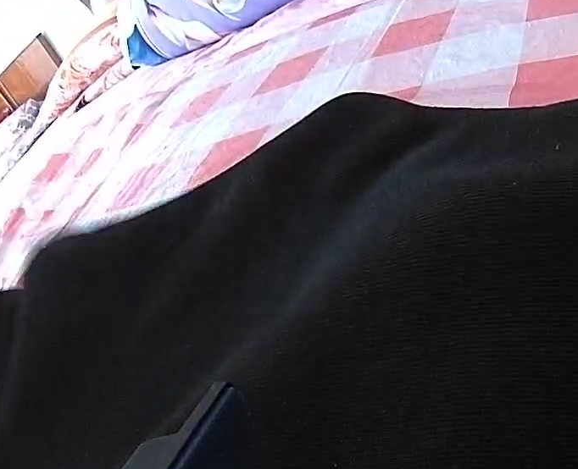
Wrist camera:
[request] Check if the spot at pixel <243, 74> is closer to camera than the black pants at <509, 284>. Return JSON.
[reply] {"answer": false}
